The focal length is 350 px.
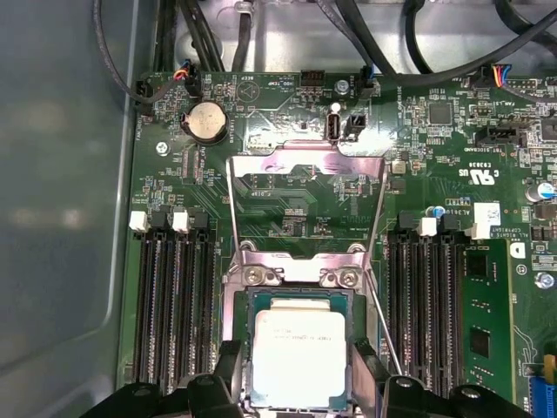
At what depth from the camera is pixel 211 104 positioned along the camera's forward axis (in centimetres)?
17.9

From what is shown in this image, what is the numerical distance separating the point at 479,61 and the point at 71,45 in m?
0.187

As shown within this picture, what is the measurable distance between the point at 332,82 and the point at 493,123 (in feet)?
0.285

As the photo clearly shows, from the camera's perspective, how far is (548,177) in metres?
0.175

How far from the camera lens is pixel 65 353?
136 millimetres

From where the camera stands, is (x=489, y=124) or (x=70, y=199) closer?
(x=70, y=199)

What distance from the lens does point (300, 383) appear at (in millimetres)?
160

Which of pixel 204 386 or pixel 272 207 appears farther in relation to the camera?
pixel 272 207

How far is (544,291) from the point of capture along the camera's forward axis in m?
0.168

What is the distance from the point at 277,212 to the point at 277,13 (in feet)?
0.403

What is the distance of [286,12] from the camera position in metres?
0.206

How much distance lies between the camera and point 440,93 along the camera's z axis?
0.182 m

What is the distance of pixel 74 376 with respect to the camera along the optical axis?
141mm

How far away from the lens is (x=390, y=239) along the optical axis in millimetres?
173

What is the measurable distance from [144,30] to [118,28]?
0.094 feet

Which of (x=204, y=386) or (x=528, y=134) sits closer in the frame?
(x=204, y=386)

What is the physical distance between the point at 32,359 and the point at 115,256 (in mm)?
60

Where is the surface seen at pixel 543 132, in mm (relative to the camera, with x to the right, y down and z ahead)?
(139, -42, 178)

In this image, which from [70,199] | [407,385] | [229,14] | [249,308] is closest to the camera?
[407,385]

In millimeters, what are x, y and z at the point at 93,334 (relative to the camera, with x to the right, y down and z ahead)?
(-83, 55, 154)

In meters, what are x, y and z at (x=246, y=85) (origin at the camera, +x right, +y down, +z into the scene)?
(-0.016, -0.068, 0.186)

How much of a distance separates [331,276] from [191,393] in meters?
0.088

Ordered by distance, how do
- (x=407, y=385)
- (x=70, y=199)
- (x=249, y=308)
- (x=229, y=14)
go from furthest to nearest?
(x=229, y=14) → (x=249, y=308) → (x=70, y=199) → (x=407, y=385)
